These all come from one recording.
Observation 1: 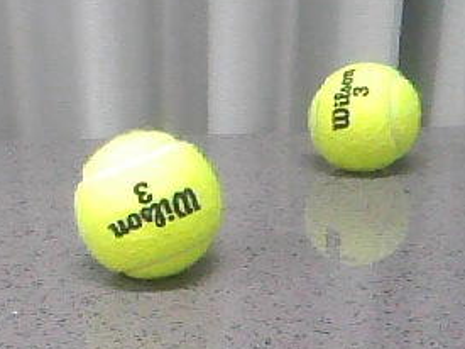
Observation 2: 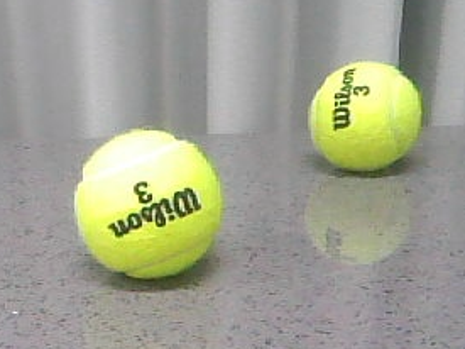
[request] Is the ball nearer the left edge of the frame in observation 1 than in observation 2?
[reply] Yes.
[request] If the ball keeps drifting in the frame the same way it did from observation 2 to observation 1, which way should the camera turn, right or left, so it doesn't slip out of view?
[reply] Left.
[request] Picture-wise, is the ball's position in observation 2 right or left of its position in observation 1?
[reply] Right.
